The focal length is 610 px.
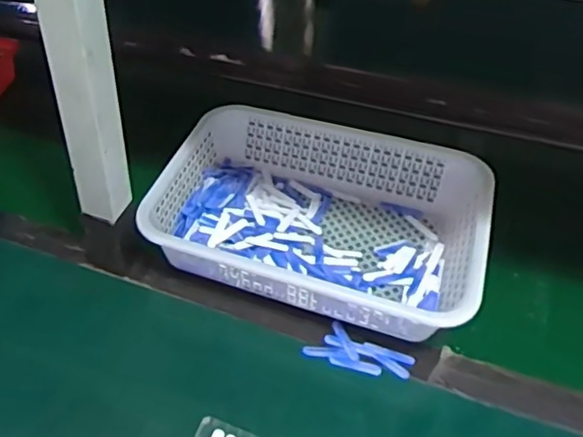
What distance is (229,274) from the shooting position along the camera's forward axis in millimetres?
668

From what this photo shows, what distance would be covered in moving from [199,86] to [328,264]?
1.447 feet

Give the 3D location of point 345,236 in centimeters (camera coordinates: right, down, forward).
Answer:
(6.4, 2.1, 76.5)

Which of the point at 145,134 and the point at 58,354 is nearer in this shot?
the point at 58,354

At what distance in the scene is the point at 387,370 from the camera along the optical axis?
0.636 metres

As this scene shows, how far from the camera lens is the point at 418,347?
66.3cm

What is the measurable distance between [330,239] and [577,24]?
192.6cm

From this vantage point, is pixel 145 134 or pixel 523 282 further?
pixel 145 134

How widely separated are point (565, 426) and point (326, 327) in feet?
0.773

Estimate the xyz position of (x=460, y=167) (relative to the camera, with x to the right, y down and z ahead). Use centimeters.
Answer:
(20.0, -6.1, 76.7)

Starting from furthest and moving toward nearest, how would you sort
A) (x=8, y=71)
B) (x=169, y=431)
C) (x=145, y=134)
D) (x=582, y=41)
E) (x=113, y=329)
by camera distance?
1. (x=582, y=41)
2. (x=8, y=71)
3. (x=145, y=134)
4. (x=113, y=329)
5. (x=169, y=431)

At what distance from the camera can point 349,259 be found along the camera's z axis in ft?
2.404

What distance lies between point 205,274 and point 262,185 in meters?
0.178

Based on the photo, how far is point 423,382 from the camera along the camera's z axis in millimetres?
631

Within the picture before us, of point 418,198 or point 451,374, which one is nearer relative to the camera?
point 451,374

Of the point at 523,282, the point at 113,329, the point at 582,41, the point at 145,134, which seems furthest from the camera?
the point at 582,41

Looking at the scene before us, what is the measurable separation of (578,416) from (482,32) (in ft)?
6.251

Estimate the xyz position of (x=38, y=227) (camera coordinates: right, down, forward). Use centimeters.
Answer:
(-32.3, 1.2, 74.3)

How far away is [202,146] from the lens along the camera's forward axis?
30.38 inches

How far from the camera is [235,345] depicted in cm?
65.1

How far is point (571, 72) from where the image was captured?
2353 millimetres

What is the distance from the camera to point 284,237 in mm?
741

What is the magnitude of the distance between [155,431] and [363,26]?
6.095 ft
